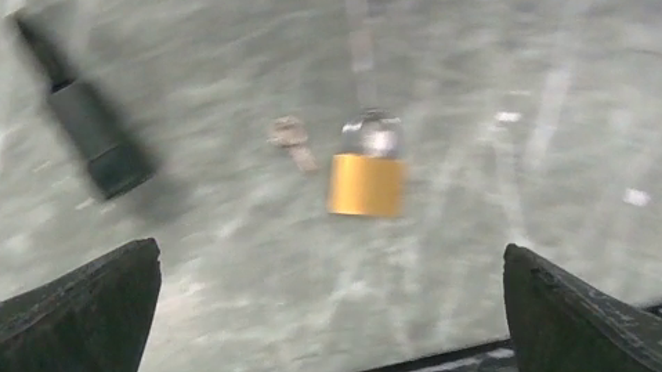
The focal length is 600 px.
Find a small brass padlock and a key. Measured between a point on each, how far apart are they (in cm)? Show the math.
Small brass padlock: at (365, 166), depth ~ 31.6 cm
Key: at (288, 132), depth ~ 31.4 cm
Difference in the image plane ~ 4.5 cm
Depth difference = 31.6 - 31.4 = 0.2 cm
Distance = sqrt(difference in the image plane**2 + depth difference**2) = sqrt(4.5**2 + 0.2**2) = 4.5 cm
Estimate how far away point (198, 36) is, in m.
0.297
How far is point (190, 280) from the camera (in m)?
0.309
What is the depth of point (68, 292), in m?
0.106
